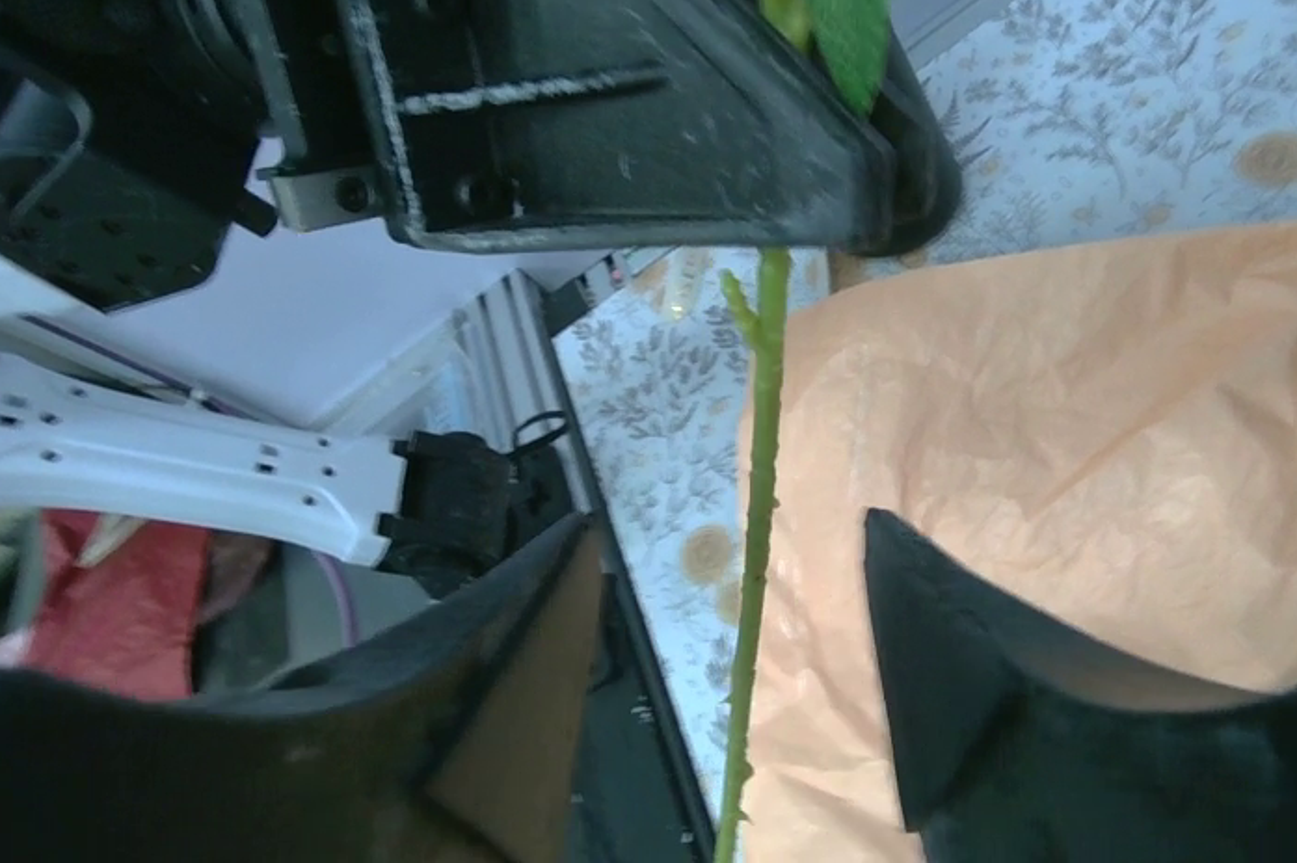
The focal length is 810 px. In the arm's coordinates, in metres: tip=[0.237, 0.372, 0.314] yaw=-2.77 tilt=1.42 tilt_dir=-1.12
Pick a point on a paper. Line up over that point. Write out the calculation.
Paper: at (1130, 411)
Spot straight below the gripper: (1029, 742)
Gap right in the image: about 0.080 m
Gap up in the image: about 0.149 m
Image right, in the arm's axes = (cos(yaw), sin(yaw)) = (cos(-2.77), sin(-2.77)) = (-0.932, -0.363)
Image up, in the arm's axes = (-sin(yaw), cos(yaw)) = (0.363, -0.932)
Move = gap right * image right + gap up * image up = 0.080 * (-0.932, -0.363) + 0.149 * (0.363, -0.932) = (-0.020, -0.168) m
Target = tip + move = (0.237, 0.372) + (-0.020, -0.168) = (0.217, 0.204) m
Length of the move = sqrt((-0.020)^2 + (-0.168)^2) = 0.169 m
Lined up before moving (within 0.02 m)? 0.169 >= 0.02, so no
